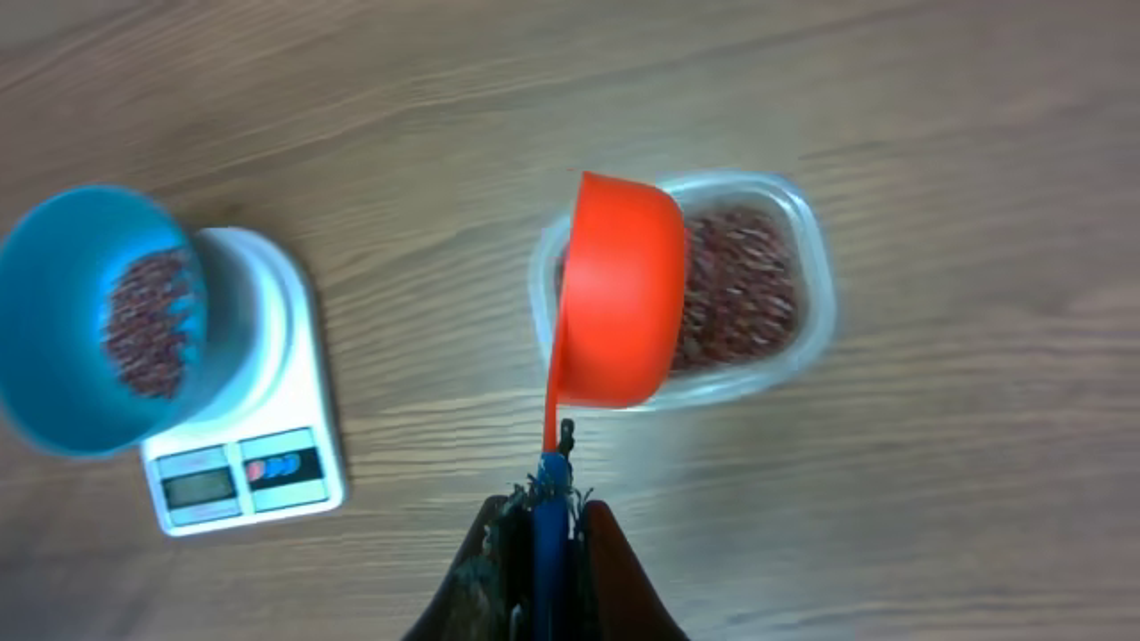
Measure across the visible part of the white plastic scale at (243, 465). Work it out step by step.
Real size ≈ 21.3 cm
Opposite edges: (201, 232), (252, 523)
Size in pixels = √((252 − 201)² + (523 − 232)²) = 295 px
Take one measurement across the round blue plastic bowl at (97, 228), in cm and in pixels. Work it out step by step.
Real size ≈ 16.6 cm
Opposite edges: (103, 187), (103, 453)
Size in pixels = 453 − 187 = 266 px
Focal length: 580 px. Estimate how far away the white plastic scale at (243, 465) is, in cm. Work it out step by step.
Depth = focal length × real size ÷ size in pixels = 580 × 21.3 ÷ 295 = 41.9 cm
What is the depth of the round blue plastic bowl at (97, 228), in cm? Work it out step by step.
Depth = focal length × real size ÷ size in pixels = 580 × 16.6 ÷ 266 = 36.2 cm
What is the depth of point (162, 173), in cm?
47.4
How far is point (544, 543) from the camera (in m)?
0.08
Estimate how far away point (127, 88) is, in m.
0.49
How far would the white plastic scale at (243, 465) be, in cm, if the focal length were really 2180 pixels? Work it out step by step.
Depth = focal length × real size ÷ size in pixels = 2180 × 21.3 ÷ 295 = 157.4 cm
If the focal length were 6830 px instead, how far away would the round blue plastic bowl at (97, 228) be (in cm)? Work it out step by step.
Depth = focal length × real size ÷ size in pixels = 6830 × 16.6 ÷ 266 = 426.2 cm
